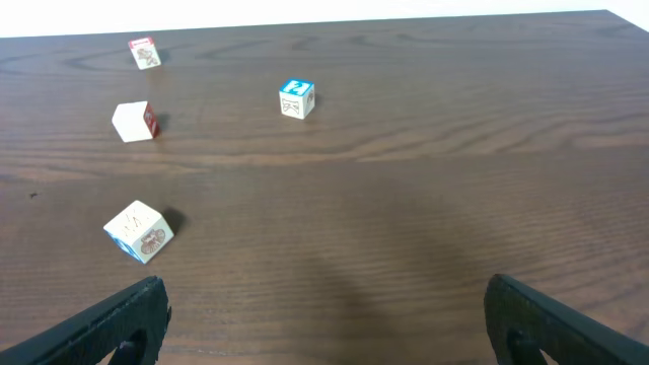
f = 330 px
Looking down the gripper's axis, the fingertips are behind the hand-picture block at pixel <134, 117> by 25.3 centimeters.
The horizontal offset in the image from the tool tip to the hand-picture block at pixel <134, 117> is 19.0 centimeters to the left.
